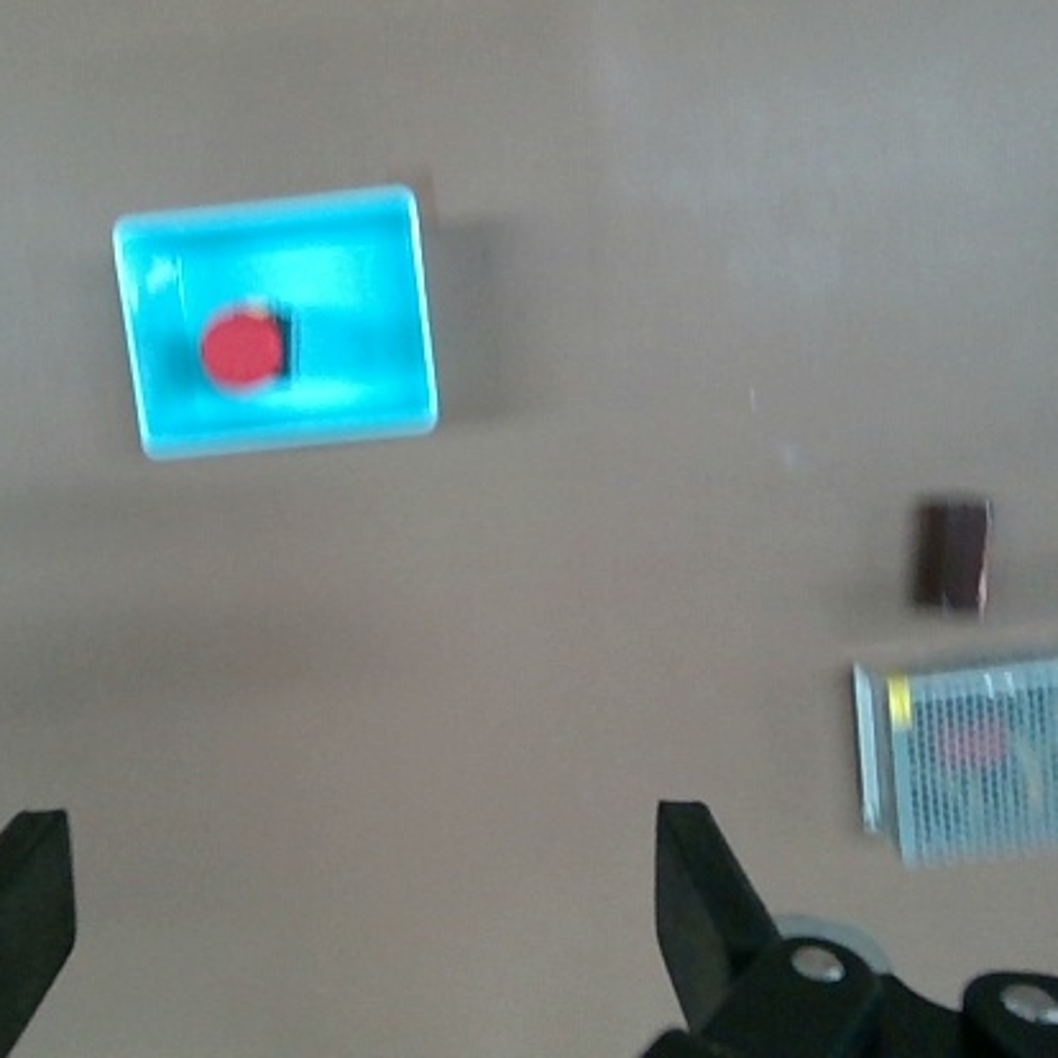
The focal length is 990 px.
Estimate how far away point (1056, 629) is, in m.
0.55
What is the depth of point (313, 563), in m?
0.56
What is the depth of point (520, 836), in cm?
58.1
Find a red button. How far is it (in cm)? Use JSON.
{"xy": [246, 341], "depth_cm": 46.5}
